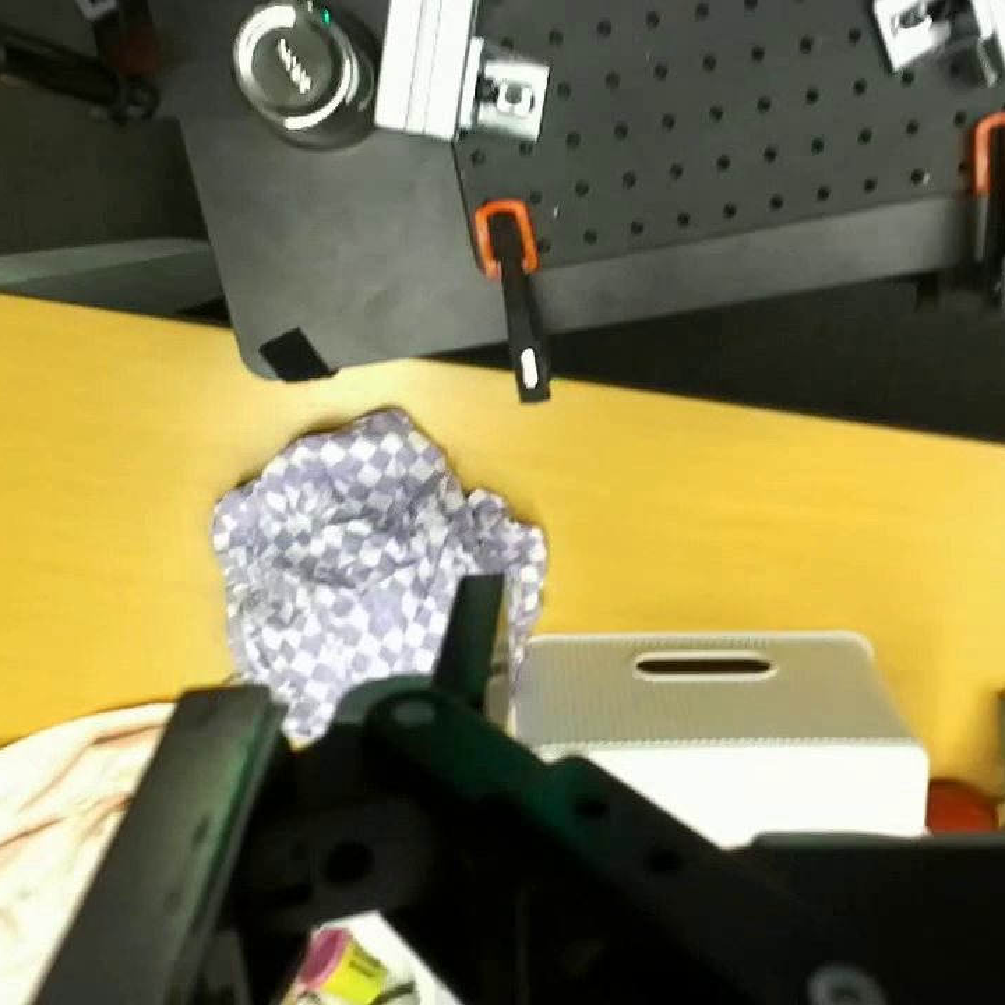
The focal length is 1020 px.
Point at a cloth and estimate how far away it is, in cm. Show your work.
Pixel: (352, 535)
Edge pixels: (228, 615), (512, 516)
Apparent size = sqrt((512 - 228)^2 + (615 - 516)^2) = 301 px
Actual size: about 20.8 cm
Depth = focal length * actual size / apparent size = 1020 * 20.8 / 301 = 70.5 cm
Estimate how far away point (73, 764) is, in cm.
81.8
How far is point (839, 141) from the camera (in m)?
0.53
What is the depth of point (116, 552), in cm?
77.7
